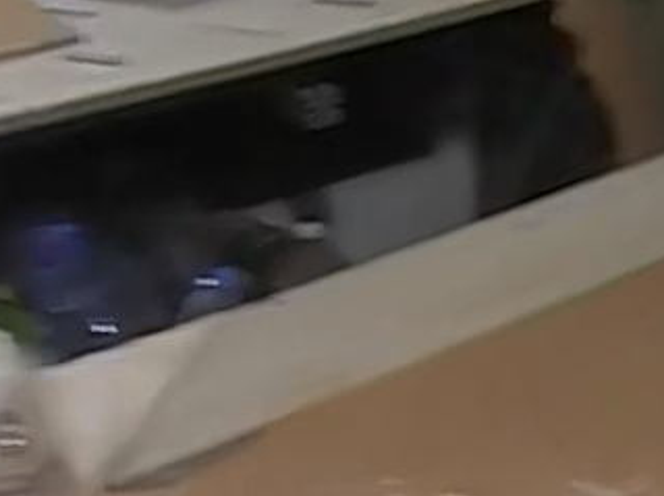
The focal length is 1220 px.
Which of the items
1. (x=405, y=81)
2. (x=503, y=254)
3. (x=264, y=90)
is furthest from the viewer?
(x=405, y=81)

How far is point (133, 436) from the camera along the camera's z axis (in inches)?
25.82

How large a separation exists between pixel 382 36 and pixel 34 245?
491 mm

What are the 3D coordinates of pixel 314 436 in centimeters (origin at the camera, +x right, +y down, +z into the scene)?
(-0.9, 9.9, 64.4)

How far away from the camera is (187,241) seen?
1568mm

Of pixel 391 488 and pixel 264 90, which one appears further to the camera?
pixel 264 90

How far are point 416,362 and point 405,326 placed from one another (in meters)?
0.035

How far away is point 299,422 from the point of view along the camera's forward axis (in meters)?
0.655

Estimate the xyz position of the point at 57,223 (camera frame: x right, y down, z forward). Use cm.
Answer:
(-32.7, -3.0, 148.4)

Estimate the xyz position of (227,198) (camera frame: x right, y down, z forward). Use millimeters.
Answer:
(-139, -67, 1642)

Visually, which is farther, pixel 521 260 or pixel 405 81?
pixel 405 81

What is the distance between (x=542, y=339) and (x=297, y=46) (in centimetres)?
66.1

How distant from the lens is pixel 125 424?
0.662 meters

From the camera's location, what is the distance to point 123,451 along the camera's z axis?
647mm

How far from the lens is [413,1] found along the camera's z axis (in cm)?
145.0

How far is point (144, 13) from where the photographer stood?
4.812 feet

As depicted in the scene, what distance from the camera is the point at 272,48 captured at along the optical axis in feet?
4.295

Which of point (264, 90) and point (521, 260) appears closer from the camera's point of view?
point (521, 260)

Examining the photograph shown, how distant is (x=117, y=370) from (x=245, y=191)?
95.9 cm

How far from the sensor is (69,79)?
130.8 cm

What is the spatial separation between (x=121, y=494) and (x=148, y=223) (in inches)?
36.29

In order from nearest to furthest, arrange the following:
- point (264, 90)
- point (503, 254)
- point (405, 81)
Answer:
1. point (503, 254)
2. point (264, 90)
3. point (405, 81)

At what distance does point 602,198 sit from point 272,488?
0.381 m
